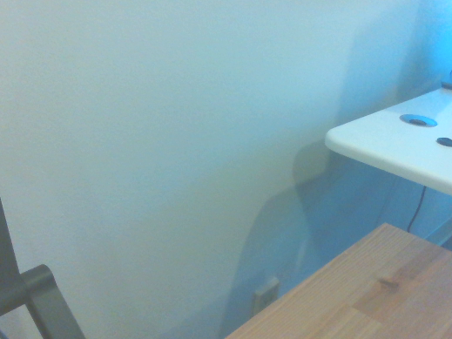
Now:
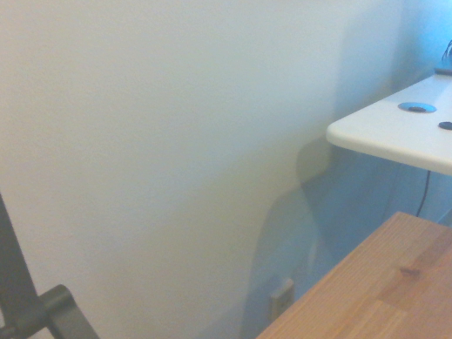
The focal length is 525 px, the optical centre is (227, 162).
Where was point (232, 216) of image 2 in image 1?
[224, 210]
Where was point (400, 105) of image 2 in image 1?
[401, 117]
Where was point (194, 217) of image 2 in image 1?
[185, 208]
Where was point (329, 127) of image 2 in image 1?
[328, 133]
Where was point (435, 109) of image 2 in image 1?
[435, 123]
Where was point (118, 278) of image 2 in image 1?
[103, 261]
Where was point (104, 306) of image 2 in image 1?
[88, 287]
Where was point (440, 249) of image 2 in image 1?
[421, 264]
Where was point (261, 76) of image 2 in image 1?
[266, 74]
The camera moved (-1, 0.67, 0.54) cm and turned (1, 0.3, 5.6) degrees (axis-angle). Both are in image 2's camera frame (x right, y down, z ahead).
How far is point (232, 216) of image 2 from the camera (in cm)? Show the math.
In image 1: (224, 210)
Lens distortion: small
Corrected for the turn = (224, 210) rotated by (-1, -0.3, -5.6) degrees = (226, 219)
Shift in x = 226 - 232 = -6 px, too small to triangulate
Depth by eye ≈ 87.4 cm
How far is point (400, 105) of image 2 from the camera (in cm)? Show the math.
In image 1: (401, 117)
Lens distortion: small
Corrected for the turn = (401, 117) rotated by (-1, -0.3, -5.6) degrees = (393, 110)
Shift in x = 393 - 400 = -7 px, too small to triangulate
Depth by eye ≈ 99.0 cm
